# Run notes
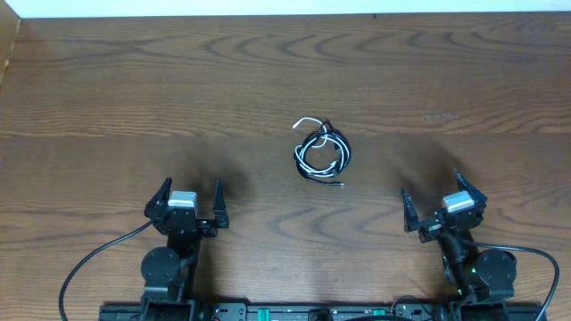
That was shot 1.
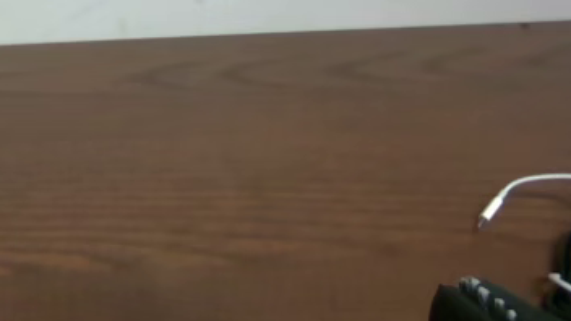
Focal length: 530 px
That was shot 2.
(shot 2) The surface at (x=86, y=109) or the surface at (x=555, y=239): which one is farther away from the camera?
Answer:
the surface at (x=86, y=109)
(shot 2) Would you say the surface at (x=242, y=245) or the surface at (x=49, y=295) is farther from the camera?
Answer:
the surface at (x=242, y=245)
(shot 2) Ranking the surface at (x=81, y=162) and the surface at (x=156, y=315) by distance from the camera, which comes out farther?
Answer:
the surface at (x=81, y=162)
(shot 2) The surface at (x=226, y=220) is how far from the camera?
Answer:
14.0 inches
